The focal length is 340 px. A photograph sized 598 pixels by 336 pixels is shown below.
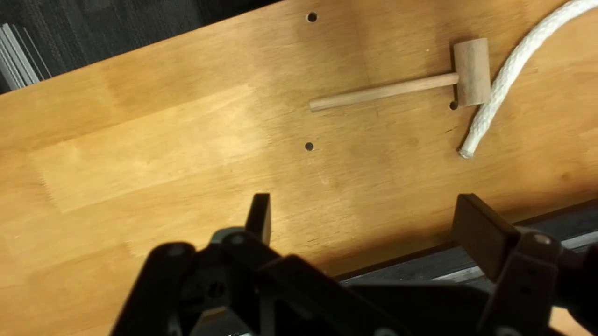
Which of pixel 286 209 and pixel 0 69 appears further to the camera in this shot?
pixel 0 69

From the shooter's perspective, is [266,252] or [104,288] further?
[104,288]

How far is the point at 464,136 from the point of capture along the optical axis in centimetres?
37.4

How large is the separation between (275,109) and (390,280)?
8.54 inches

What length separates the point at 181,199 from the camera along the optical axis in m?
0.398

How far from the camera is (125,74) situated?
14.49 inches

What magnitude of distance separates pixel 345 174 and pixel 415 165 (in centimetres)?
7.8

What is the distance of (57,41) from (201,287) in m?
1.282

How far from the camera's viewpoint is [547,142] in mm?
373

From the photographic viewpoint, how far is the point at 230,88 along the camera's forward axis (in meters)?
0.369

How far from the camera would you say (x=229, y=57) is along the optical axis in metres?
0.361

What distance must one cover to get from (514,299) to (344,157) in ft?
1.006

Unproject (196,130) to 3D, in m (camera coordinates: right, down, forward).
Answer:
(-0.116, -0.043, 0.380)

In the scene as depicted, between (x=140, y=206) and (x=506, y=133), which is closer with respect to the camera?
(x=506, y=133)

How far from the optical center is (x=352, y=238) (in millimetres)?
404

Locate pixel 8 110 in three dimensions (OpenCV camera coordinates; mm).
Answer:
(-323, -66, 380)

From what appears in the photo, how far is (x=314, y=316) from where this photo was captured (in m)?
0.078

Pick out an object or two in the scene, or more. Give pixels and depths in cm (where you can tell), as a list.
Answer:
- wooden mallet (472, 72): 33.2 cm
- board (373, 212): 39.6 cm
- rope (509, 70)
